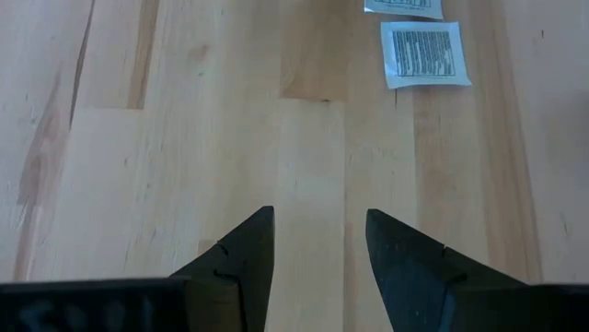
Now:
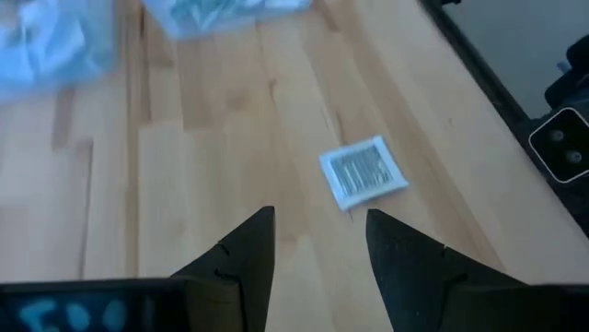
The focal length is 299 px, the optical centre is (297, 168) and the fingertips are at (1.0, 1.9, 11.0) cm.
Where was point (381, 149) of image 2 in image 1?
[453, 39]
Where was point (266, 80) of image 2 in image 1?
out of view
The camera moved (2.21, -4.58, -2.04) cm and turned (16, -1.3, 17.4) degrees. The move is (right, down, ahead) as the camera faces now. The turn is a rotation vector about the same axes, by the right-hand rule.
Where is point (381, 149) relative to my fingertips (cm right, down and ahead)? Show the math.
In image 1: (453, 39)
Lens distortion: small
Corrected for the turn = (453, 39) rotated by (-16, 1.3, -17.4) degrees = (417, 90)
Disparity in y = 90 - 149 = -59 px
Pixels from centre = 90 - 168 = -78 px
Depth = (focal length * move down - pixels from centre * move ahead) / disparity = (299 * (-4.58) - (-78) * (-2.04)) / (-59) = (-1369.42 - 159.12) / (-59) = -1528.54 / (-59) = 25.9 cm
Right of the camera = (x - centre x) * depth / focal length = (381 - 297) * 25.9 / 299 = 7.3 cm
Down from the camera = (y - centre y) * depth / focal length = (149 - 168) * 25.9 / 299 = -1.6 cm
Offset = (right, down, depth) - fingertips = (7.3, -1.6, 25.9) - (1.0, 1.9, 11.0) = (6.3, -3.5, 14.9) cm
Between the fingers? no
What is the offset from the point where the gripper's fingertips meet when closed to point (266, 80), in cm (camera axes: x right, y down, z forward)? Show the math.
In image 1: out of view, so can't triangulate
Estimated depth ≈ 29.7 cm
Right of the camera = (x - centre x) * depth / focal length = (266 - 297) * 29.7 / 299 = -3.1 cm
Down from the camera = (y - centre y) * depth / focal length = (80 - 168) * 29.7 / 299 = -8.7 cm
Offset = (right, down, depth) - fingertips = (-3.1, -8.7, 29.7) - (1.0, 1.9, 11.0) = (-4.1, -10.6, 18.7) cm
Between the fingers? no
